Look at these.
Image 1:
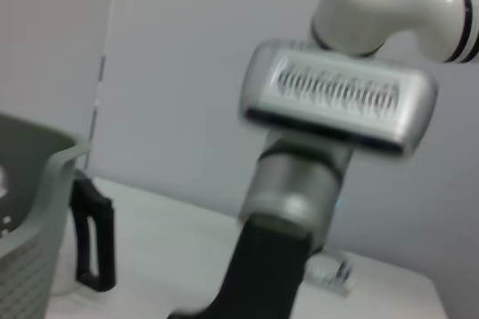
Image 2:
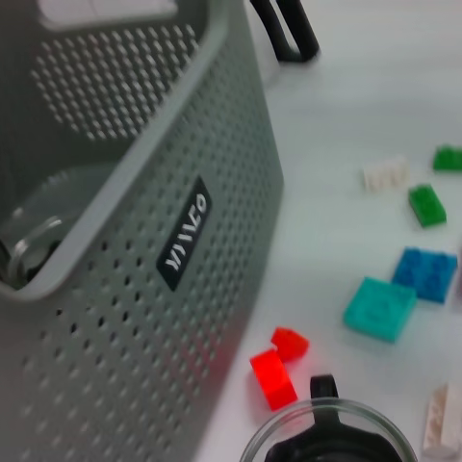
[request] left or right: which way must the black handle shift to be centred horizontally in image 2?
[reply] left
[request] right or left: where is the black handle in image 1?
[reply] left
